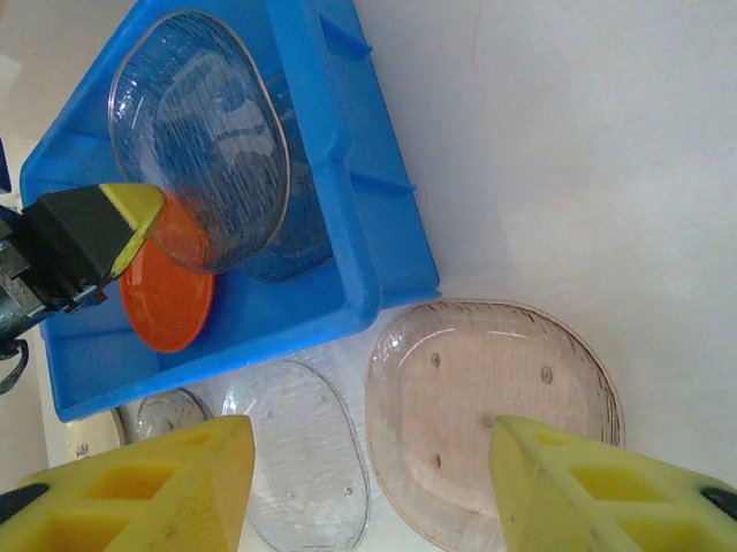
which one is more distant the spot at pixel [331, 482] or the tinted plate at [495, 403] The spot at pixel [331, 482] is further.
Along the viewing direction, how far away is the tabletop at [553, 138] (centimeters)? Around 23.2 cm.
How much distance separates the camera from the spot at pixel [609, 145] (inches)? It's about 8.5 in away.
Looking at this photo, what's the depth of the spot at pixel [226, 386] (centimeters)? I'd say 40.5 cm.
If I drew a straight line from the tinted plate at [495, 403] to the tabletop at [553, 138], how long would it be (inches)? ~5.8 in
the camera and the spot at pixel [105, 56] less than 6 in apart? No
